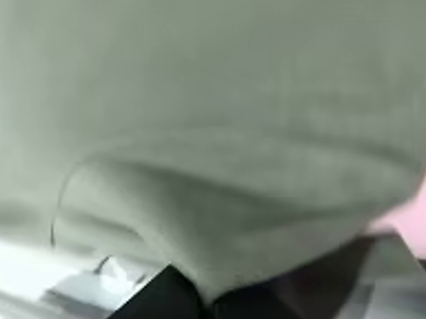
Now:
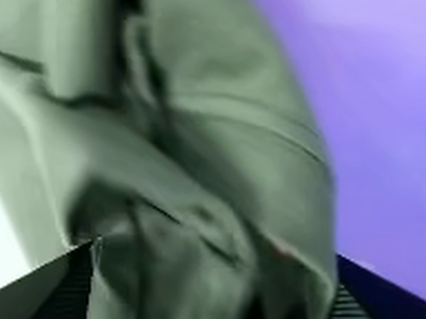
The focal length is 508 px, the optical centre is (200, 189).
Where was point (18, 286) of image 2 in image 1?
on the gripper
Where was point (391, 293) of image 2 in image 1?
on the gripper
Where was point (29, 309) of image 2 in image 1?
on the gripper
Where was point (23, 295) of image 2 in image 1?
on the gripper
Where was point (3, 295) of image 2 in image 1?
on the gripper
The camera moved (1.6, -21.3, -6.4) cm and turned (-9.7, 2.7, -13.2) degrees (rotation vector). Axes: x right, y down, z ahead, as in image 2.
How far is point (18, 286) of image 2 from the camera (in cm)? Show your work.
In image 1: it moves with the camera, so can't triangulate
Depth ≈ 15.3 cm
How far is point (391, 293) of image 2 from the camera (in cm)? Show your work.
In image 1: it moves with the camera, so can't triangulate
Depth ≈ 14.5 cm
